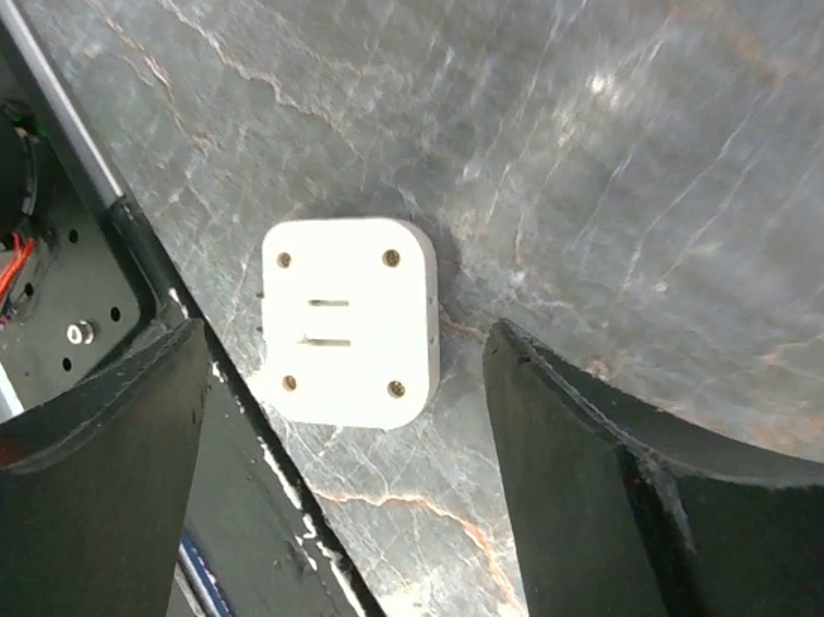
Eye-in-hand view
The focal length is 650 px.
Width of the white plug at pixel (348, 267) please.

5.7 cm

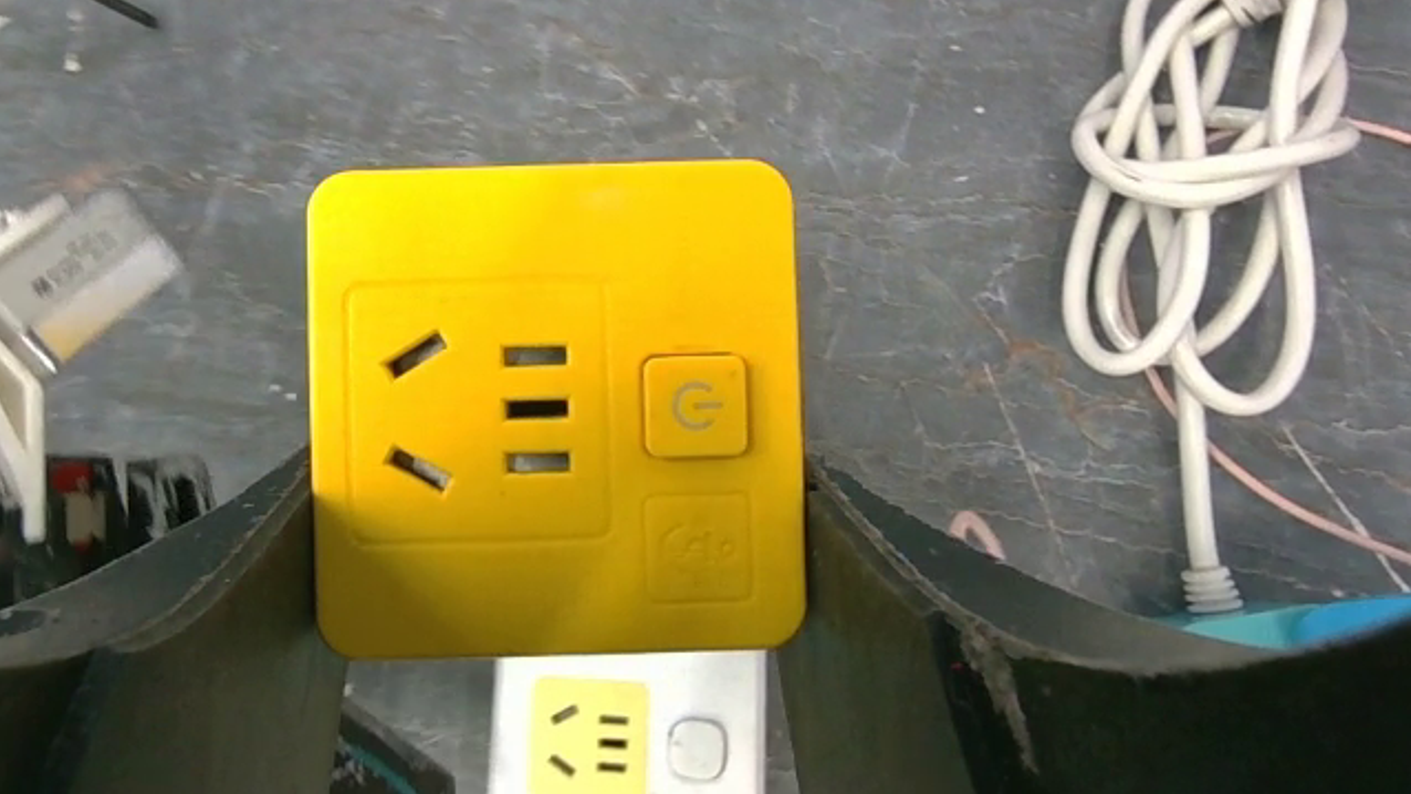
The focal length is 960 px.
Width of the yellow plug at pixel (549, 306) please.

5.9 cm

